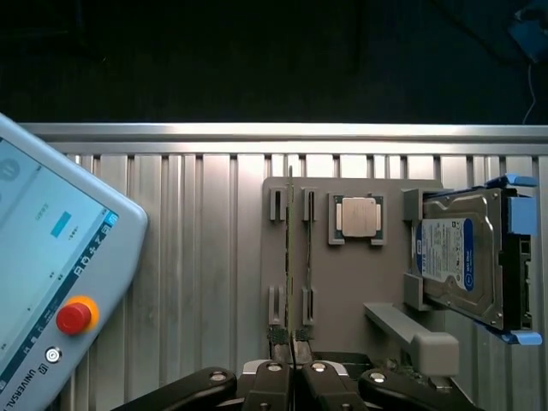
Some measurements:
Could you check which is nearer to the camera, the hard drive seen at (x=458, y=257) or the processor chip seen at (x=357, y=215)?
The hard drive.
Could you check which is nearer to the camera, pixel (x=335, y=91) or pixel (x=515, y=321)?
Pixel (x=515, y=321).
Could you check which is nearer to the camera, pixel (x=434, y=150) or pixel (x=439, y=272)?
Pixel (x=439, y=272).
